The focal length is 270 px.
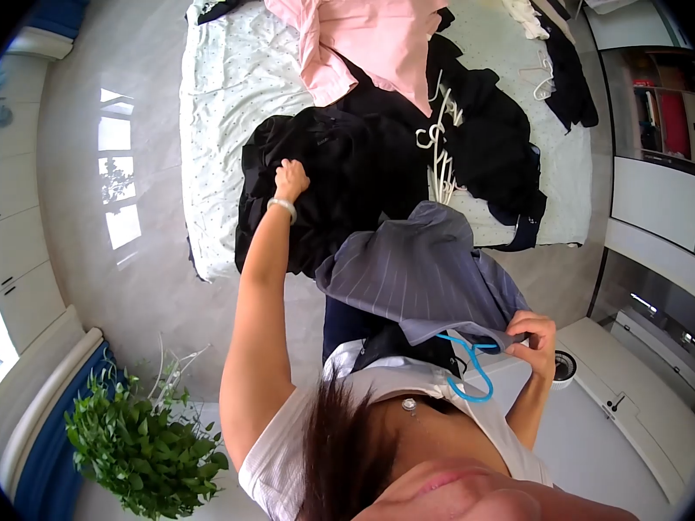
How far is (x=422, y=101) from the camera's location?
2.105 ft

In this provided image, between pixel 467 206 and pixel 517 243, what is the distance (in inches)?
11.56

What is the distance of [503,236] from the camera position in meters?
0.907

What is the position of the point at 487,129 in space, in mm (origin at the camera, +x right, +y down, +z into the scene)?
(482, -461, 756)

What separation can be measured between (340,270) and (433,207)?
18.55 inches

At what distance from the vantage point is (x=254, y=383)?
0.215m

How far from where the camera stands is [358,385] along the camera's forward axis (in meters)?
0.226

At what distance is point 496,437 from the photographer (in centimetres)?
20.2

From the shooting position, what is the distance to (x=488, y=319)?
1.274 ft

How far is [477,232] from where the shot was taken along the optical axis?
878 millimetres

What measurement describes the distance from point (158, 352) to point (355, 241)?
148.5 cm

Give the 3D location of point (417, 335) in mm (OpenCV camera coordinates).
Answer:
(89, 95, 322)

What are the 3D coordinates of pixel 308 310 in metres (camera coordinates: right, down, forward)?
(-0.199, 0.255, 1.339)

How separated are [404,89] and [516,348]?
0.675m

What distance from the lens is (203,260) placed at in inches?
30.86

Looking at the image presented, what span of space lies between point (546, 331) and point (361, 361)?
35.7 cm

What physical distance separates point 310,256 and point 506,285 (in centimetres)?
52.8

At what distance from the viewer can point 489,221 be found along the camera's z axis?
0.880 metres
